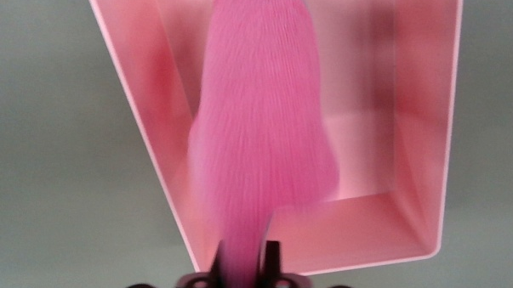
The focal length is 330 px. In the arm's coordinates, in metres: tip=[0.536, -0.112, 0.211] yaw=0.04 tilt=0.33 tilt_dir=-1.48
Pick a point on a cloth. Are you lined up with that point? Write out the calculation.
Cloth: at (259, 132)
Going straight down, the gripper lands at: (252, 261)
Error right in the picture ≈ 0.004 m
Error up in the picture ≈ 0.056 m
Picture right, in the arm's axes = (cos(yaw), sin(yaw)) = (cos(0.04), sin(0.04)) = (0.999, 0.040)
Picture up, in the arm's axes = (-sin(yaw), cos(yaw)) = (-0.040, 0.999)
Move = error right × picture right + error up × picture up = 0.004 × (0.999, 0.040) + 0.056 × (-0.040, 0.999) = (0.002, 0.056) m
Goal = tip + move = (0.536, -0.112) + (0.002, 0.056) = (0.538, -0.056) m
Length of the move = √(0.002² + 0.056²) = 0.056 m
Lined up (within 0.02 m)? 0.056 ≥ 0.02, so no
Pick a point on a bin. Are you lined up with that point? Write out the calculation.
Bin: at (430, 105)
Going straight down, the gripper lands at: (252, 261)
Error right in the picture ≈ 0.149 m
Error up in the picture ≈ 0.029 m
Picture right, in the arm's axes = (cos(yaw), sin(yaw)) = (cos(0.04), sin(0.04)) = (0.999, 0.040)
Picture up, in the arm's axes = (-sin(yaw), cos(yaw)) = (-0.040, 0.999)
Move = error right × picture right + error up × picture up = 0.149 × (0.999, 0.040) + 0.029 × (-0.040, 0.999) = (0.148, 0.035) m
Goal = tip + move = (0.536, -0.112) + (0.148, 0.035) = (0.684, -0.077) m
Length of the move = √(0.148² + 0.035²) = 0.152 m
Lined up (within 0.02 m)? 0.152 ≥ 0.02, so no
